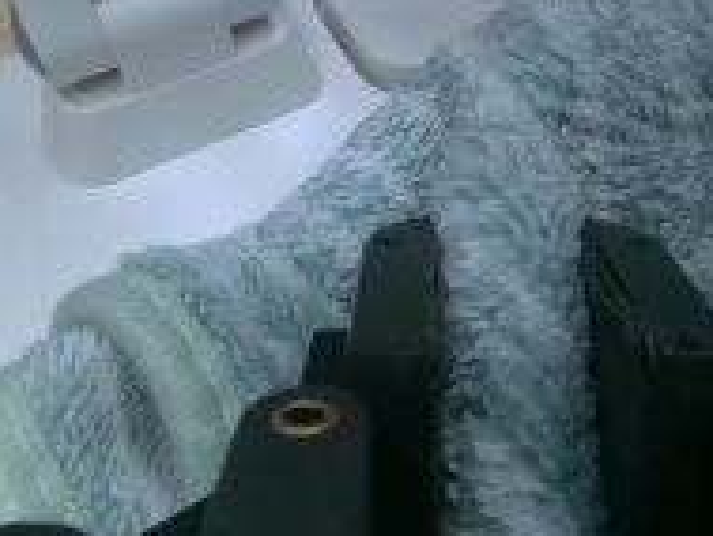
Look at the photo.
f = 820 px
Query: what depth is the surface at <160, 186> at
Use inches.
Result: Roughly 6.4 in from the viewpoint.
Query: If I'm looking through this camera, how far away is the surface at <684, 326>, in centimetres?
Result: 7.5 cm or so.
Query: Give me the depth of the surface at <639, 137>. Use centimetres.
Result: Roughly 11.8 cm from the viewpoint.
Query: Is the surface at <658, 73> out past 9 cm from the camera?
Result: Yes
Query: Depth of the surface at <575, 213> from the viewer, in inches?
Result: About 4.3 in.
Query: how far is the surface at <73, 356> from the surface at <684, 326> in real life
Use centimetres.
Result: About 6.8 cm.
